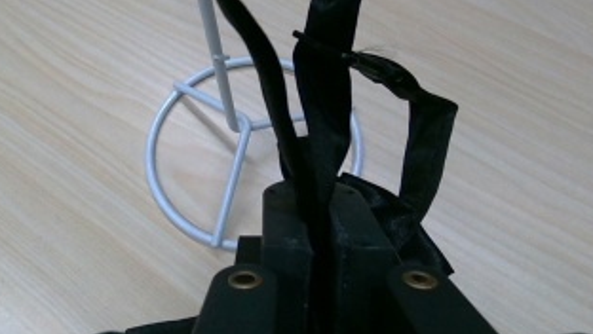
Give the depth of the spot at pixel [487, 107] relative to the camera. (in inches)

11 in.

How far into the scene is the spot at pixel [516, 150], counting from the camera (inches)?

11 in.

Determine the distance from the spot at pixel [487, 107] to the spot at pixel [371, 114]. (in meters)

0.08 m.

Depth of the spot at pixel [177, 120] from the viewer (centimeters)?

27 cm.

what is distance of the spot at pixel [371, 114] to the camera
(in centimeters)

28 cm.

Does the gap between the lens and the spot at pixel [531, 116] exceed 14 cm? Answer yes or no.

Yes.

